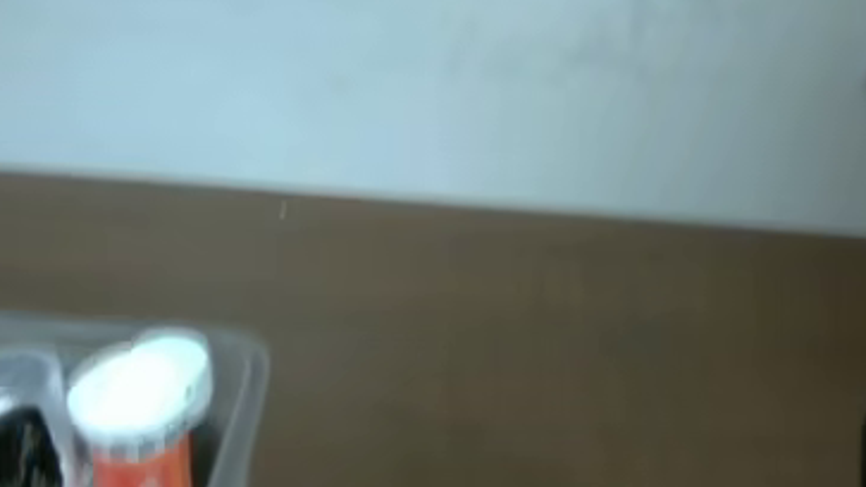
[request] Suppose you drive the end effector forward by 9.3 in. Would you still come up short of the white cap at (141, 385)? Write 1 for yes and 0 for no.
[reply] 0
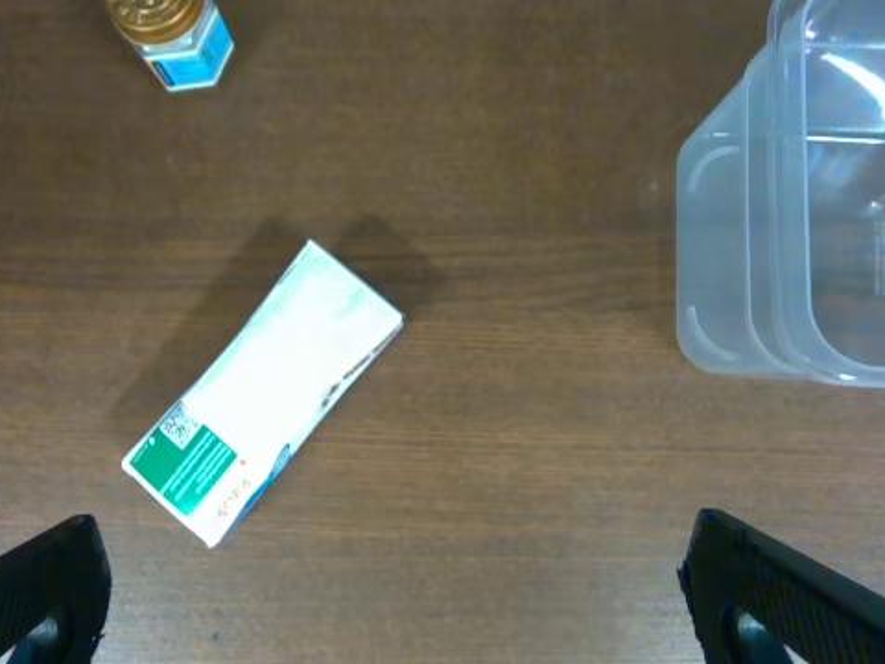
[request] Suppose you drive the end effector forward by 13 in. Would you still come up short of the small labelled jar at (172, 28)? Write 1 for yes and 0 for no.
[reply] 0
